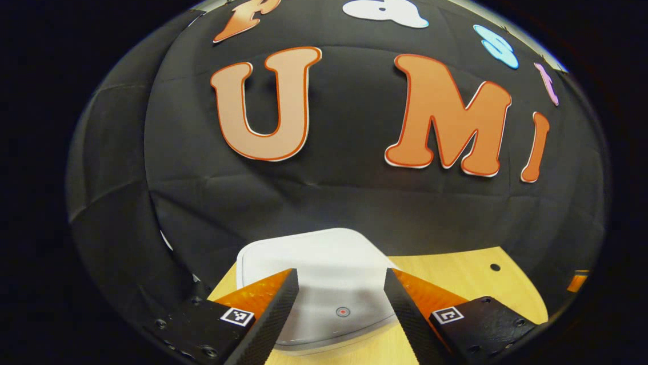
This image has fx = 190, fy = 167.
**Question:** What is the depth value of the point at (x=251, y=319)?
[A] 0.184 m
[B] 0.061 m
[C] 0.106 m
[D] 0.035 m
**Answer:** B

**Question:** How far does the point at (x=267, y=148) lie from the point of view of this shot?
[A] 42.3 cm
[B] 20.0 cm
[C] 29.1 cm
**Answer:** A

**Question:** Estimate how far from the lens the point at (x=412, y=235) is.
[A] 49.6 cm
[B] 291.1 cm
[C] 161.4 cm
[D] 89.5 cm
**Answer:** A

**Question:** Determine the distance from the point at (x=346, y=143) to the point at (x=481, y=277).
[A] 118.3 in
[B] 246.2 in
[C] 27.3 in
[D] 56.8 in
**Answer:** C

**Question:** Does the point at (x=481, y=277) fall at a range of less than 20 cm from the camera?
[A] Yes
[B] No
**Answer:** B

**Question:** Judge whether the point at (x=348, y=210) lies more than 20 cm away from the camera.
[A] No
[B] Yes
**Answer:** B

